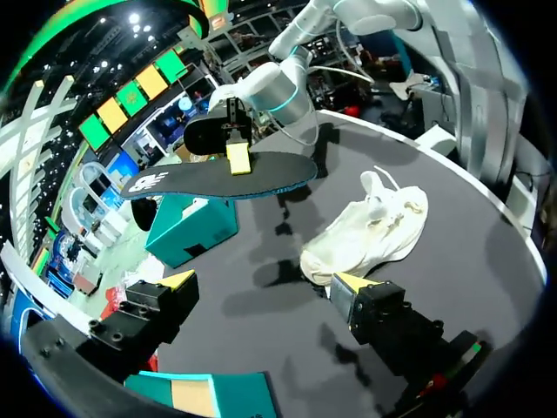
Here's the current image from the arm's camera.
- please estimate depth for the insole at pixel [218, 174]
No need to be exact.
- Approx. 0.20 meters
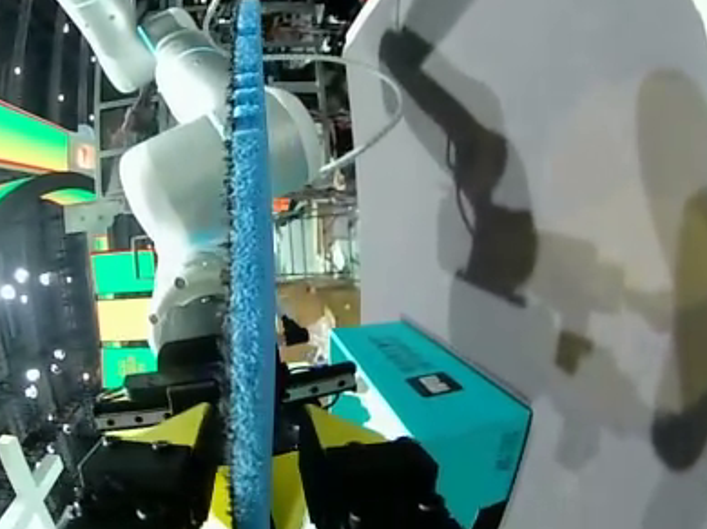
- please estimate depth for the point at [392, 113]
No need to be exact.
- Approx. 0.66 meters
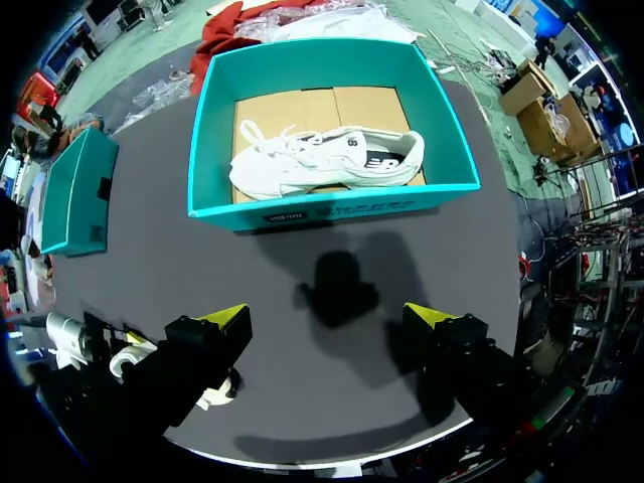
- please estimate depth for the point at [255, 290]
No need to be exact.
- Approx. 0.34 meters
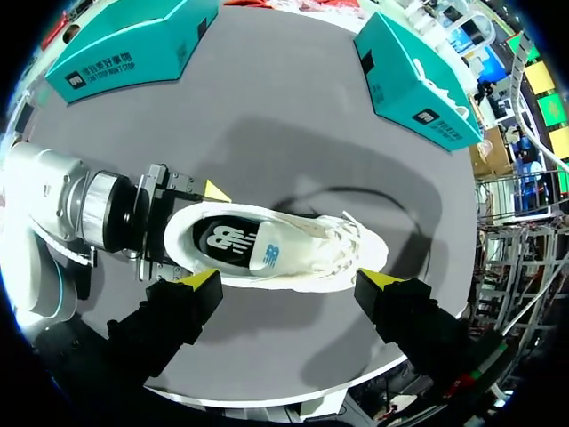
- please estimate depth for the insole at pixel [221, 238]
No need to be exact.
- Approx. 0.21 meters
